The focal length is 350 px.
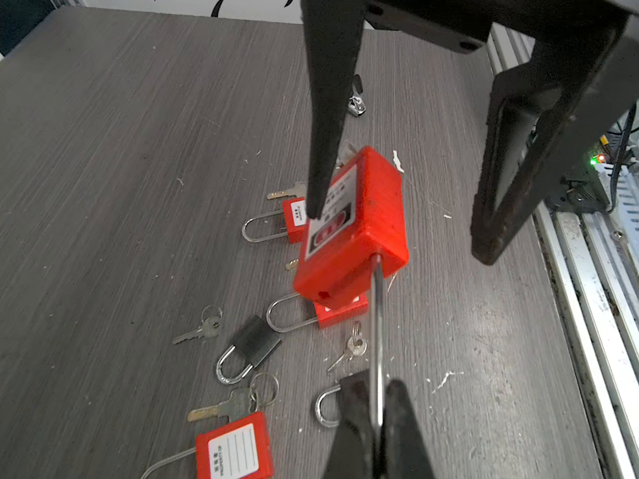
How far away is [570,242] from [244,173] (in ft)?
1.209

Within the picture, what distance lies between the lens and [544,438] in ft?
0.866

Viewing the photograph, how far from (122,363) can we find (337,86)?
0.313m

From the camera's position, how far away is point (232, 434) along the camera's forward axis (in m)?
0.272

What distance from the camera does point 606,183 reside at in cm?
36.3

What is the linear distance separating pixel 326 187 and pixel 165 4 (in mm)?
727

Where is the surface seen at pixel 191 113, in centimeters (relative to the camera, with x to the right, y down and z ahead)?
(-16.2, -15.5, 47.4)

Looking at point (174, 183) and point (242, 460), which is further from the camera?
point (174, 183)

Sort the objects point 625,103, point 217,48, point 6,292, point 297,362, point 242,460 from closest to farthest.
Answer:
point 625,103
point 242,460
point 297,362
point 6,292
point 217,48

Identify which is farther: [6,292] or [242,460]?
[6,292]

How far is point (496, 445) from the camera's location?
0.871ft

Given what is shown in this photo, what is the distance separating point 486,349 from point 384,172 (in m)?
0.244

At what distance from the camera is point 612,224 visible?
341 mm

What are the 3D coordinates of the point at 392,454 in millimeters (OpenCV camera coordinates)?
(15, 39, 71)

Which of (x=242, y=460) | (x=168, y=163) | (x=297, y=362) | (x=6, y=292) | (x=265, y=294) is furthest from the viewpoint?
(x=168, y=163)

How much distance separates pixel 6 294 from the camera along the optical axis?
1.193 feet

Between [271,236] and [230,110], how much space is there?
0.662 ft

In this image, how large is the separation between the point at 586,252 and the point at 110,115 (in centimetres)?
58.5

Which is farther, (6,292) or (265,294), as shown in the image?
(6,292)

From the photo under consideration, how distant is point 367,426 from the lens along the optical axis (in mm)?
78

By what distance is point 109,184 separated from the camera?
42.2cm

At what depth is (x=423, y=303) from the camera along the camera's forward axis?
32.4 cm

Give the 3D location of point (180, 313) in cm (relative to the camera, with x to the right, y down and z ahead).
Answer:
(-11.8, 5.9, 34.0)
